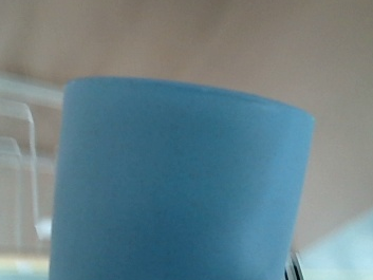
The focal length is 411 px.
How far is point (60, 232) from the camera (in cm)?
10.6
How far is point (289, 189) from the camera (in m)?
0.105
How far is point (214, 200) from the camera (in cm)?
9.3
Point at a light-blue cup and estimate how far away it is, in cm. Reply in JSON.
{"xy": [178, 263], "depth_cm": 9.5}
